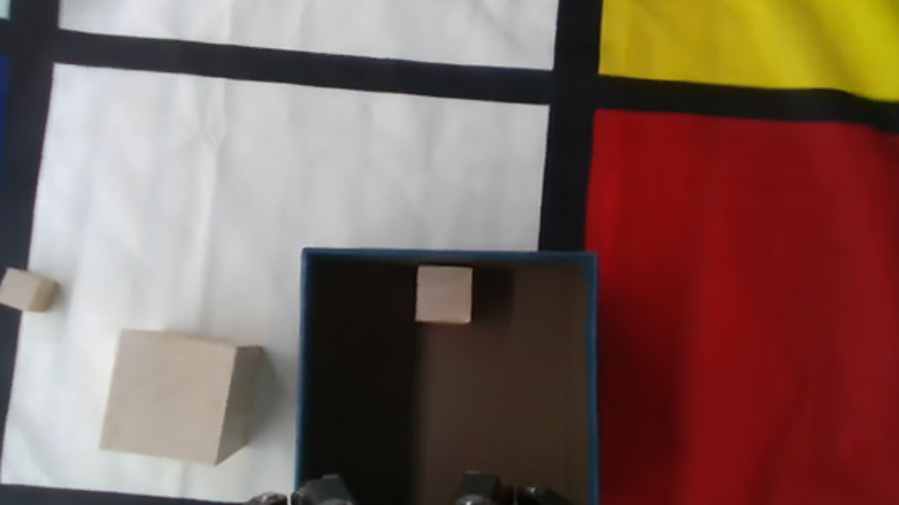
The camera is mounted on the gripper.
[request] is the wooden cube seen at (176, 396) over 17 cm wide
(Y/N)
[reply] N
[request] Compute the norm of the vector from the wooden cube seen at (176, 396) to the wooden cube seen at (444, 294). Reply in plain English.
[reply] Somewhere around 14.6 cm.
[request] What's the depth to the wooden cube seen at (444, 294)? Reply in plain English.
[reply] It's 39.3 cm away.
